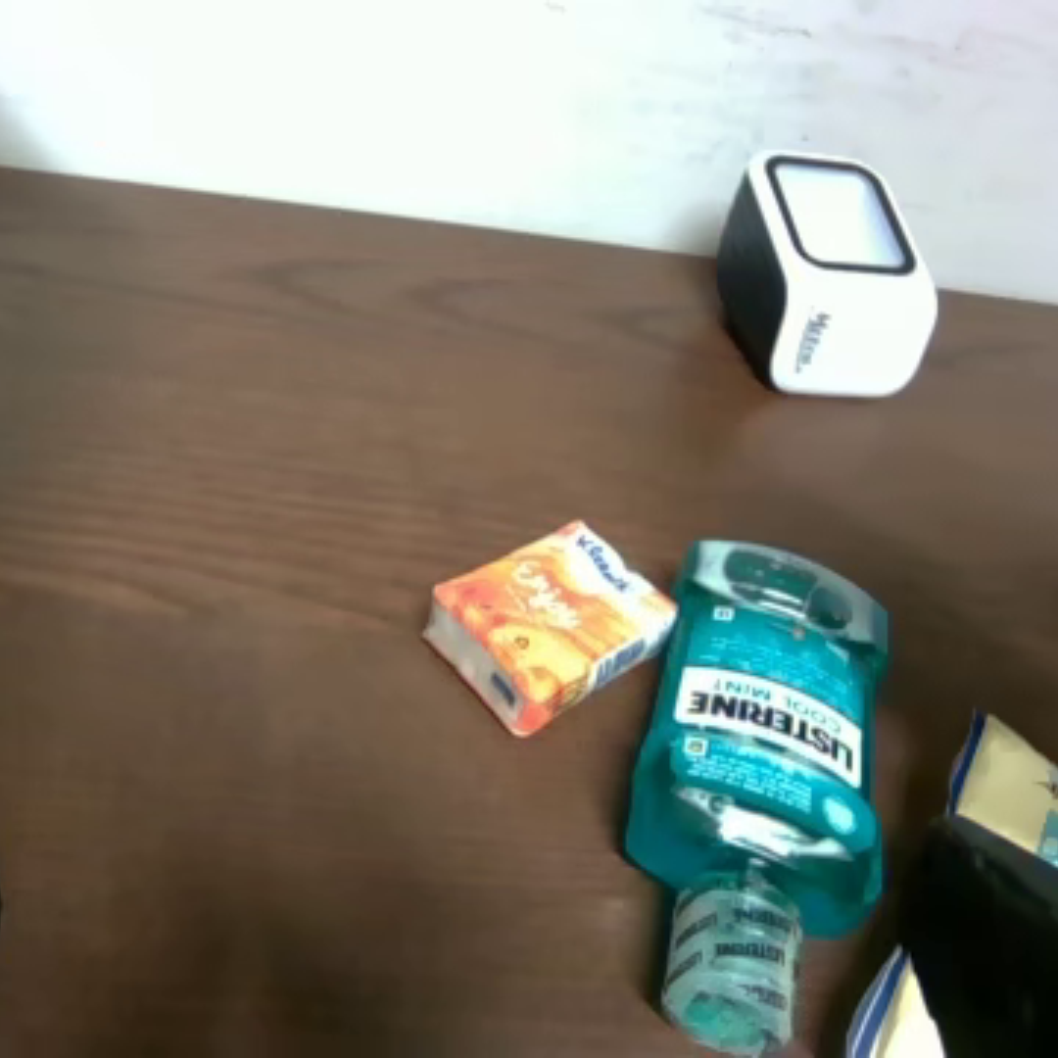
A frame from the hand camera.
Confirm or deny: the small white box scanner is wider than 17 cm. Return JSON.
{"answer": false}
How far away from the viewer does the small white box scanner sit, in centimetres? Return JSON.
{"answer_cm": 47.0}
